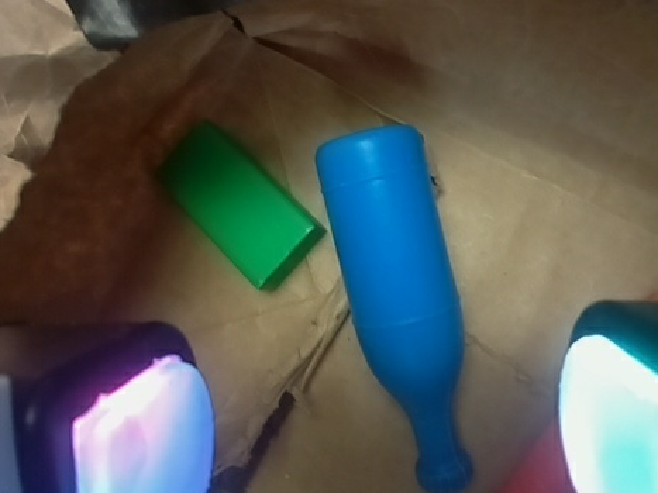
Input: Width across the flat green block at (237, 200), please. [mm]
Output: about 31 mm
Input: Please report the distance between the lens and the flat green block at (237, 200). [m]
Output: about 0.163 m
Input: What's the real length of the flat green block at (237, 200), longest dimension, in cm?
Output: about 6.3 cm
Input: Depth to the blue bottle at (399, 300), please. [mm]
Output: about 130 mm
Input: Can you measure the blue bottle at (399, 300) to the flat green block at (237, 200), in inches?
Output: about 2.7 in
